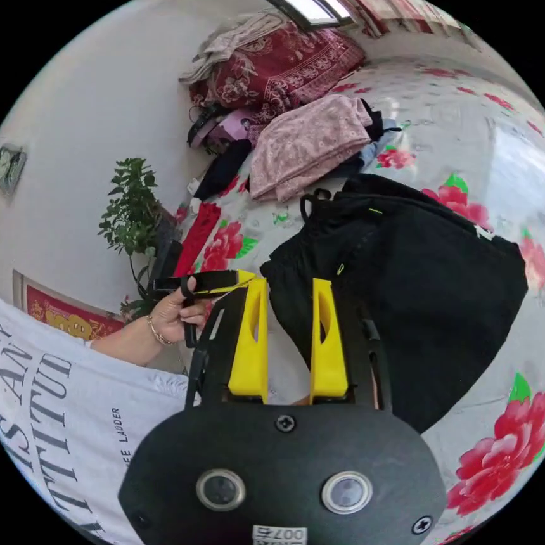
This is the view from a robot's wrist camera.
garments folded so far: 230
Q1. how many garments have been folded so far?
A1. 230 garments

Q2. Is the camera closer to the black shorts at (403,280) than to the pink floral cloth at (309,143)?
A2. Yes.

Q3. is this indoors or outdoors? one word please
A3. indoors

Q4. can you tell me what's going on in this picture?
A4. a person in a white shirt holds a black and yellow gripper over a black garment on a flowered sheet, with more folded cloth and a leafy plant behind.

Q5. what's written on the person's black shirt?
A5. the shirt is white, with dark lettering

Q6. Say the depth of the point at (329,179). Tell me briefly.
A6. Maybe 14.1 inches.

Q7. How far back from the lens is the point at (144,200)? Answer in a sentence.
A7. The camera is 24.3 inches from the point at (144,200).

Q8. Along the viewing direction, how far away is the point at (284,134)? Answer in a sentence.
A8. I'd estimate 15.2 inches.

